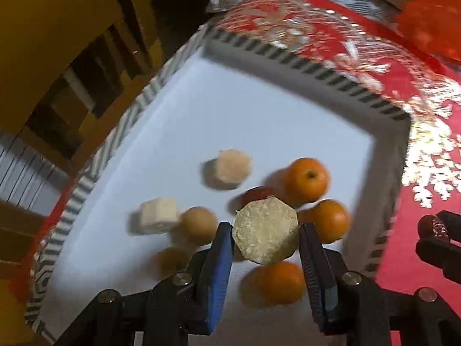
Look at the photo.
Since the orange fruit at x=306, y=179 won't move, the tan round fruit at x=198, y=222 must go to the right in the image to meet it.
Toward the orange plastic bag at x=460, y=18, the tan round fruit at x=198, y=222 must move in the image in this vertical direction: up.
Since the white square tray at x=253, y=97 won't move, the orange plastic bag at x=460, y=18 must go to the left in the image to meet it.
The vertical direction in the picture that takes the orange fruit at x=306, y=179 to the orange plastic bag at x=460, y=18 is up.
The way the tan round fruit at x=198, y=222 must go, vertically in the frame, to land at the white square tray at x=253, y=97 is up.
